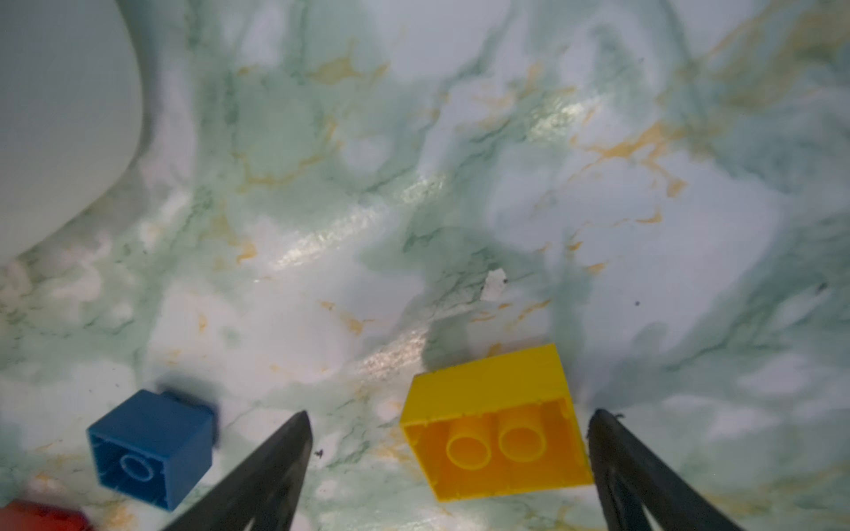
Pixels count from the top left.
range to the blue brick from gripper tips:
4.3 inches
